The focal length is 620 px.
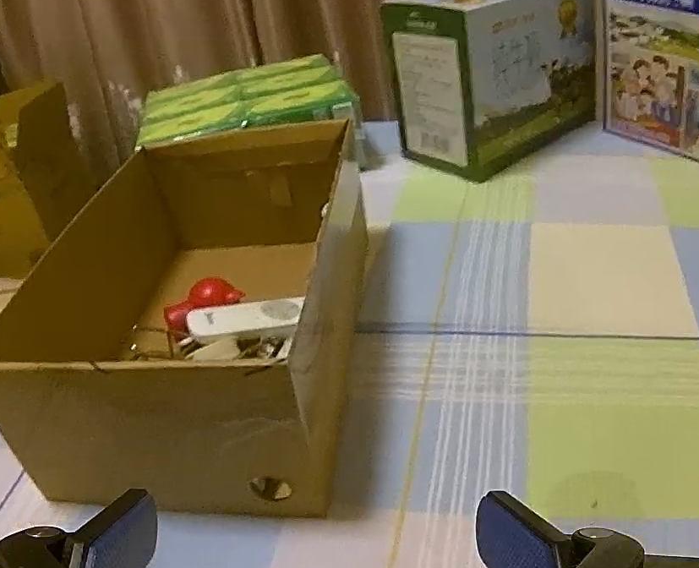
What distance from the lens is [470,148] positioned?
68.4 centimetres

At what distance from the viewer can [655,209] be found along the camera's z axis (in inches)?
24.36

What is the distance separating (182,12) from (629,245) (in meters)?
1.483

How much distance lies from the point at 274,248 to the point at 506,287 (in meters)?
0.239

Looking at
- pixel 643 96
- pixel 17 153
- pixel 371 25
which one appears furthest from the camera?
pixel 371 25

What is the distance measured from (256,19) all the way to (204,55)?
0.753ft

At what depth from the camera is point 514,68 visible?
0.673 m

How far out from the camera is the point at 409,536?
35.0cm

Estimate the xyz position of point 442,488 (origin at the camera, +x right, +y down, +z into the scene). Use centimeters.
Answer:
(5.9, 12.6, 37.7)

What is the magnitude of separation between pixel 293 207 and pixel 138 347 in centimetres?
20.3

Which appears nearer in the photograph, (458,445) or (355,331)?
(458,445)

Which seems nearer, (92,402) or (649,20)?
(92,402)

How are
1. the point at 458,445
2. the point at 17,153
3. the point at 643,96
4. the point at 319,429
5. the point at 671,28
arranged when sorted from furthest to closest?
the point at 17,153 > the point at 643,96 > the point at 671,28 > the point at 458,445 > the point at 319,429

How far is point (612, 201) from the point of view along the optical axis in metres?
0.639

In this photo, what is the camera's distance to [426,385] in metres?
0.456

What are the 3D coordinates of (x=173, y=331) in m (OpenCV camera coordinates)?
(-0.144, 0.038, 0.505)

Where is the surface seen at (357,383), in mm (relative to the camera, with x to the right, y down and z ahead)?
(6, 73, 467)

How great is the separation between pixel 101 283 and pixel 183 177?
153 millimetres

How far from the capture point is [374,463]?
401 millimetres

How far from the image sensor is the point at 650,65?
68.5 cm

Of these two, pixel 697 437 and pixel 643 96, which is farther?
pixel 643 96

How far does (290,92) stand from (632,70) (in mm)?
431

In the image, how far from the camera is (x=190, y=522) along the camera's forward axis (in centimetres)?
37.4
